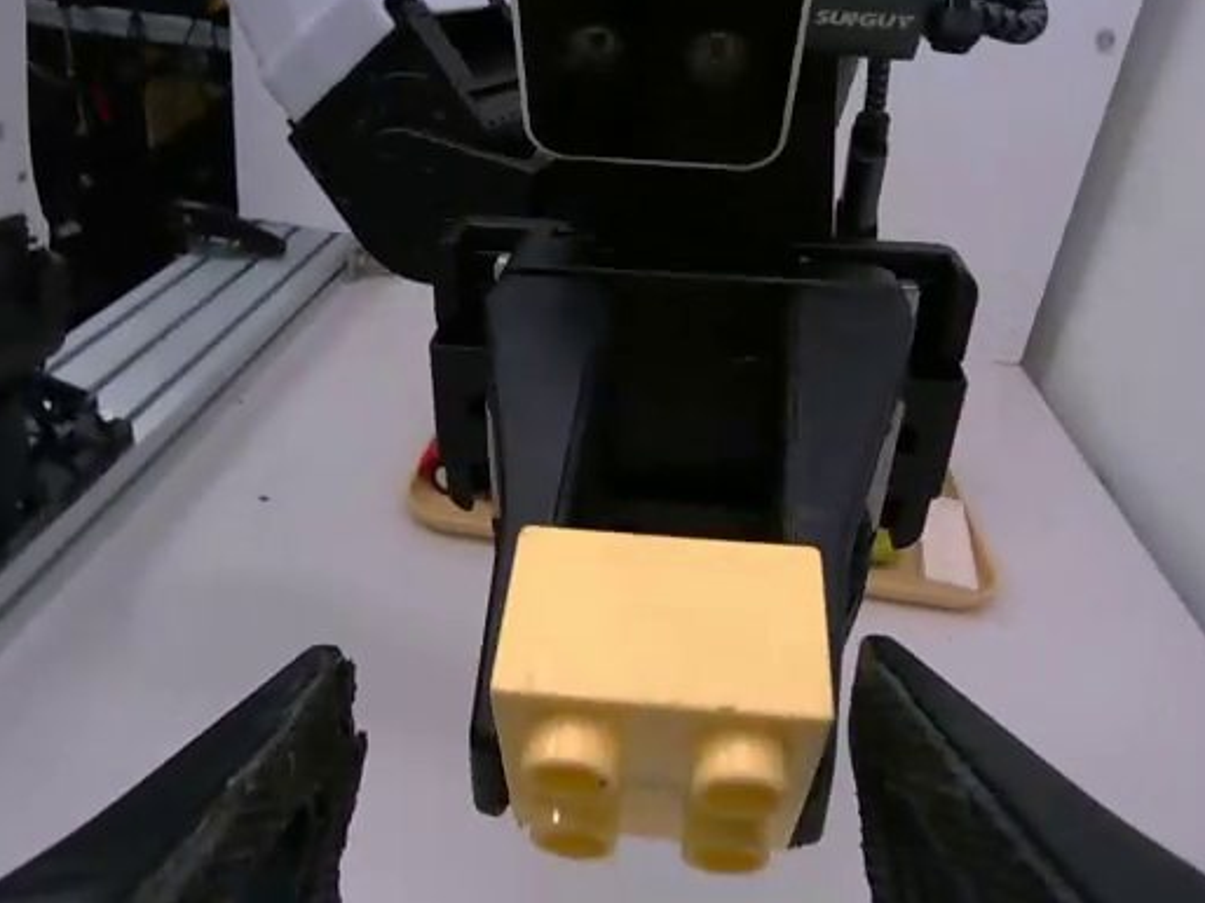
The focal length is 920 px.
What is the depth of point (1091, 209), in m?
0.826
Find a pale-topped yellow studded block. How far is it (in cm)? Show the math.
Pixel: (659, 674)
Endpoints: (494, 689), (833, 714)
Size in pixels = √((833 - 494)² + (714 - 689)²) = 340 px
Physical size ≈ 3.2 cm
Distance = focal length × physical size / size in pixels = 920 × 3.2 / 340 = 8.7 cm
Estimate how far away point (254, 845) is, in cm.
7.0
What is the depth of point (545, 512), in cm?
12.7
